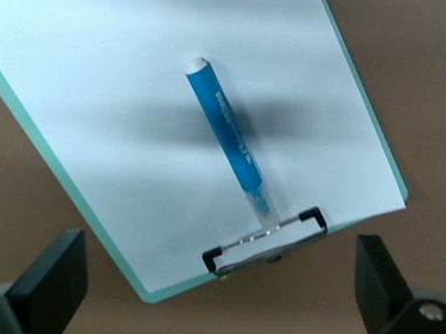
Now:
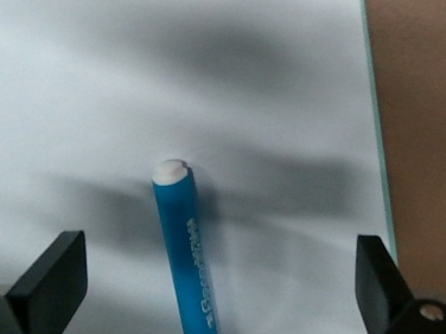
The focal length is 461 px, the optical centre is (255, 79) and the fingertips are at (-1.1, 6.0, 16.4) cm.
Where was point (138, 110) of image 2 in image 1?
[165, 34]
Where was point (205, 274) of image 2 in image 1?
[237, 126]
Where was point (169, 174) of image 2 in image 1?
[194, 66]
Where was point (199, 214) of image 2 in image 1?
[222, 87]
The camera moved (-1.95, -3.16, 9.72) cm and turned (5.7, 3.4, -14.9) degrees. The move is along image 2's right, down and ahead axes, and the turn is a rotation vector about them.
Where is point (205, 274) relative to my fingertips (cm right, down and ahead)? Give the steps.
Same point in image 1: (237, 126)
Lens distortion: small
Corrected for the turn = (237, 126) rotated by (-5.7, -3.4, 14.9) degrees = (192, 163)
Disparity in y = 163 - 274 = -111 px
Pixels from centre = 163 - 79 = 84 px
Depth = (focal length * move down - pixels from centre * move ahead) / disparity = (461 * (-3.16) - 84 * 9.72) / (-111) = (-1456.76 - 816.48) / (-111) = -2273.24 / (-111) = 20.5 cm
Right of the camera = (x - centre x) * depth / focal length = (205 - 255) * 20.5 / 461 = -2.2 cm
Down from the camera = (y - centre y) * depth / focal length = (274 - 79) * 20.5 / 461 = 8.7 cm
From the fingertips = (right, down, depth) - fingertips = (-2.2, 8.7, 20.5) - (-1.1, 6.0, 16.4) = (-1.1, 2.7, 4.1) cm
Would the fingertips close on that exact spot? no
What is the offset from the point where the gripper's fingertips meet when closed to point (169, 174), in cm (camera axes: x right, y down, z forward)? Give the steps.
Same point in image 1: (194, 66)
Lens distortion: small
Corrected for the turn = (194, 66) rotated by (-5.7, -3.4, 14.9) degrees = (166, 93)
Disparity in y = 93 - 174 = -81 px
Pixels from centre = 93 - 79 = 14 px
Depth = (focal length * move down - pixels from centre * move ahead) / disparity = (461 * (-3.16) - 14 * 9.72) / (-81) = (-1456.76 - 136.08) / (-81) = -1592.84 / (-81) = 19.7 cm
Right of the camera = (x - centre x) * depth / focal length = (169 - 255) * 19.7 / 461 = -3.7 cm
Down from the camera = (y - centre y) * depth / focal length = (174 - 79) * 19.7 / 461 = 4.1 cm
From the fingertips = (right, down, depth) - fingertips = (-3.7, 4.1, 19.7) - (-1.1, 6.0, 16.4) = (-2.6, -1.9, 3.3) cm
Would the fingertips close on that exact spot? no
